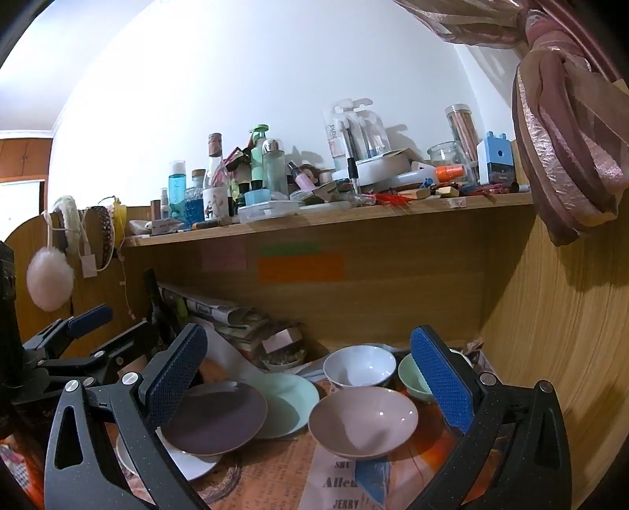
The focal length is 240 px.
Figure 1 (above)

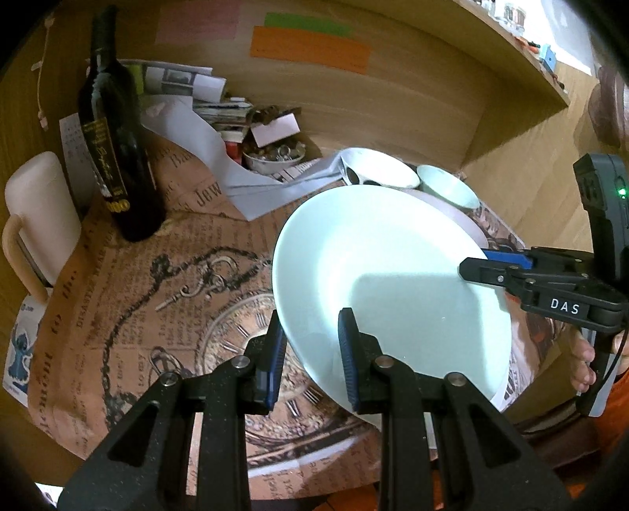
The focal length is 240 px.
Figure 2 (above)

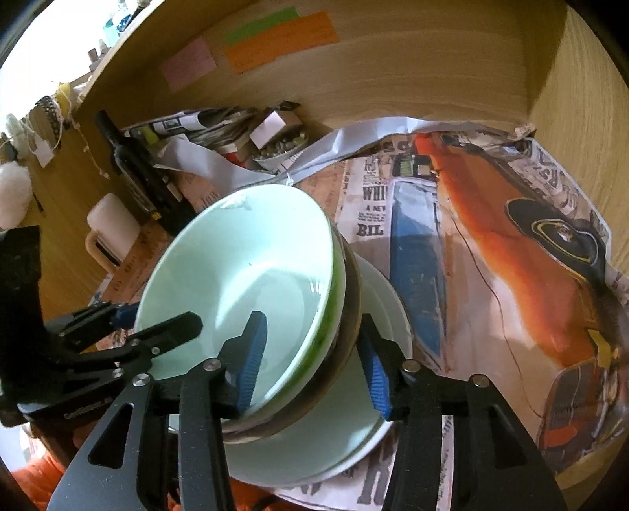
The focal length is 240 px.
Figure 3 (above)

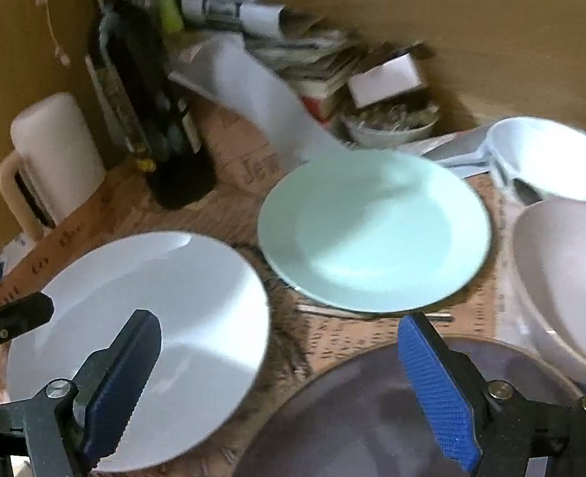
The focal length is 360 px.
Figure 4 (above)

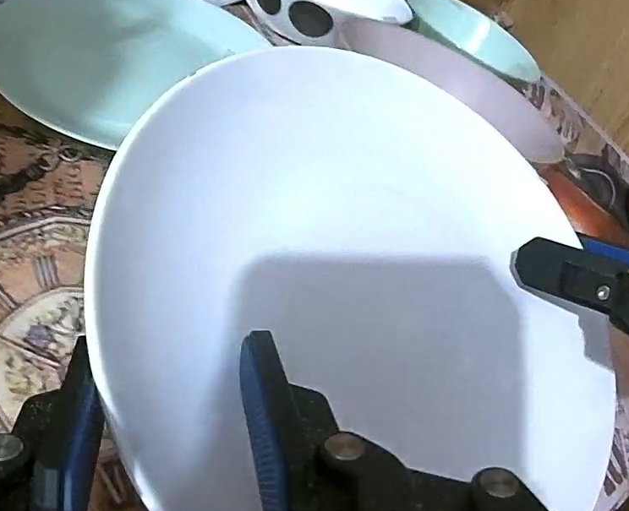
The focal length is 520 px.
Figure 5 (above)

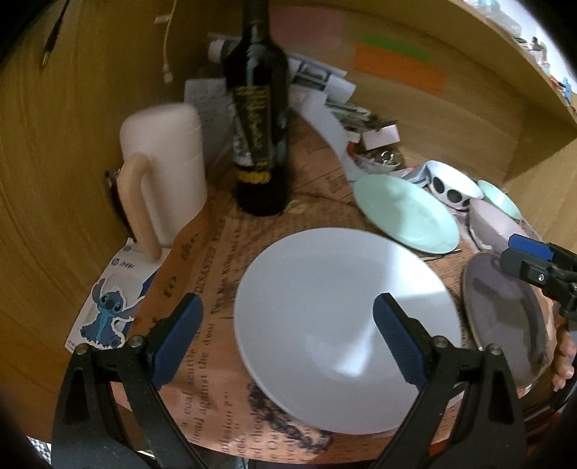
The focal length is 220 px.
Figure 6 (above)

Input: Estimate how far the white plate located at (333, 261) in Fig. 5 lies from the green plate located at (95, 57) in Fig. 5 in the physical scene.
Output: approx 198 mm
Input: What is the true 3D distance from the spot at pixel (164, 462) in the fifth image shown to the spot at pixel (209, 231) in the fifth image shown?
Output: Close to 69 mm.
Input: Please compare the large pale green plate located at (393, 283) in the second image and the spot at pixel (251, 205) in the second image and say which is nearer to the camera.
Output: The large pale green plate located at (393, 283) in the second image is in front.
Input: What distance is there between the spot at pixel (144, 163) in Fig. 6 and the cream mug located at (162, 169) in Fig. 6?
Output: approx 21 mm
